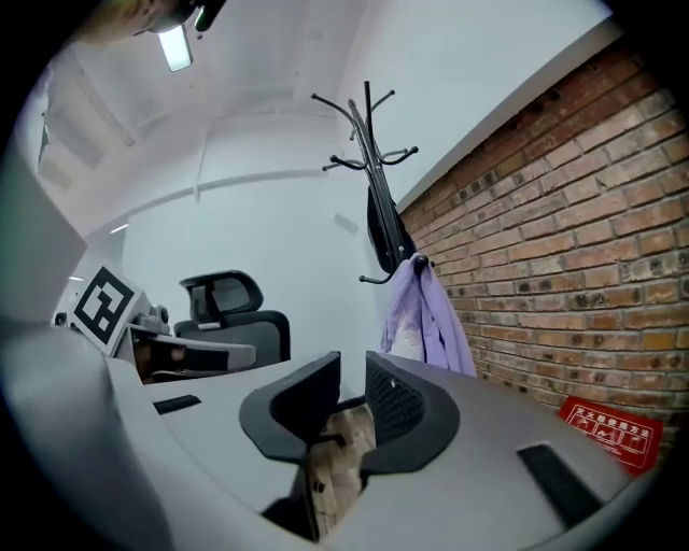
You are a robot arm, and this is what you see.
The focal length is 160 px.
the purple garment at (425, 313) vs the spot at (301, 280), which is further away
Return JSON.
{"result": "spot at (301, 280)"}
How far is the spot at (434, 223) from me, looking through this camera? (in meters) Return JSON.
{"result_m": 0.764}
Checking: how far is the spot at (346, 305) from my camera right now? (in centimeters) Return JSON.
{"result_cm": 125.8}
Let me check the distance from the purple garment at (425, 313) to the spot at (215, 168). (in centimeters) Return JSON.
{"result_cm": 192.0}
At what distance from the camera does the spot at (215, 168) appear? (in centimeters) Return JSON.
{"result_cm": 109.5}
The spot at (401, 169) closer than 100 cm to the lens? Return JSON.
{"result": true}
